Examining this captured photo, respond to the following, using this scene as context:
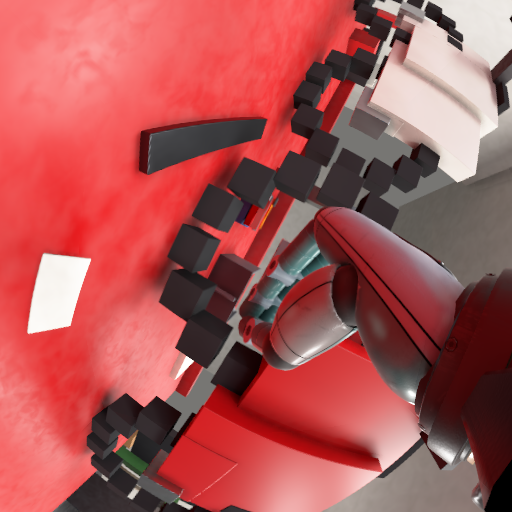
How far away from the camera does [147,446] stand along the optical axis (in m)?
1.003

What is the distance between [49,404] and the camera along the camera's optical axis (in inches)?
7.49

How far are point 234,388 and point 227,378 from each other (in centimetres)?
2.3

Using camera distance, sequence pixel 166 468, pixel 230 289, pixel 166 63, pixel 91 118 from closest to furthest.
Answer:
1. pixel 91 118
2. pixel 166 63
3. pixel 166 468
4. pixel 230 289

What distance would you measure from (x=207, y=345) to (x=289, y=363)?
279 mm

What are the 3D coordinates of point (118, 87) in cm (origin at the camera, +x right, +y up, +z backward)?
(-12.2, 15.0, -13.4)

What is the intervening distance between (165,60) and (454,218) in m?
6.177

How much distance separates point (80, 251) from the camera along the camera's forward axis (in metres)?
0.195

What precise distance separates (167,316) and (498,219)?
5025mm

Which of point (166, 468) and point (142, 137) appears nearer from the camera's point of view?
point (142, 137)

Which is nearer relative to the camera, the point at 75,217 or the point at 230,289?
the point at 75,217

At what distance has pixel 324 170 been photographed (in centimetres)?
833.6

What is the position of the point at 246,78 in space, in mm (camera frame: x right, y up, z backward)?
(-16, 295, -293)

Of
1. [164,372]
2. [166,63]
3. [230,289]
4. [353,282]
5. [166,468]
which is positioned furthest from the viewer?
[164,372]

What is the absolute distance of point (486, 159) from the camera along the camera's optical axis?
2.473 meters

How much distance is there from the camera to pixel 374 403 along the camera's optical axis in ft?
0.894

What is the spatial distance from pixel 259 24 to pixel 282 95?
249 millimetres

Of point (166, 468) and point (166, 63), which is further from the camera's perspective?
point (166, 468)

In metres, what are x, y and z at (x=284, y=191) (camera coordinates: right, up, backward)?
(0.059, 0.134, -0.453)

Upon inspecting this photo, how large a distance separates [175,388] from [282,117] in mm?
1455

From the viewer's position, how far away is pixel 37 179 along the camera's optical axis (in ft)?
0.367

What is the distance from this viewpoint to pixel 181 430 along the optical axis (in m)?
0.327

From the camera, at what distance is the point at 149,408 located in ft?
1.163
